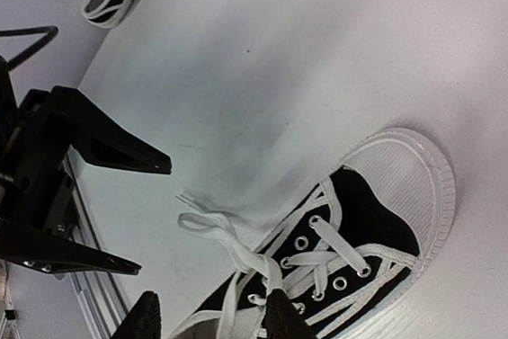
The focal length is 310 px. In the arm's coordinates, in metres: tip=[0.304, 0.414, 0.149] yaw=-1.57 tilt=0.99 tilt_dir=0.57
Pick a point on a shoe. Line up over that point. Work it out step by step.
Shoe: at (373, 224)
Where the gripper would land: (318, 273)
Gap right in the picture: about 0.031 m
Gap up in the picture: about 0.027 m
Picture right, in the arm's axes = (cos(yaw), sin(yaw)) = (cos(-1.57), sin(-1.57)) = (0.001, -1.000)
Picture up, in the arm's axes = (-sin(yaw), cos(yaw)) = (1.000, 0.001)
Move = gap right * picture right + gap up * picture up = 0.031 * (0.001, -1.000) + 0.027 * (1.000, 0.001) = (0.027, -0.031) m
New position = tip + move = (0.304, 0.414) + (0.027, -0.031) = (0.331, 0.383) m
Length of the move = sqrt(0.027^2 + (-0.031)^2) = 0.041 m
Lined up before the move (within 0.02 m)? 0.041 >= 0.02, so no
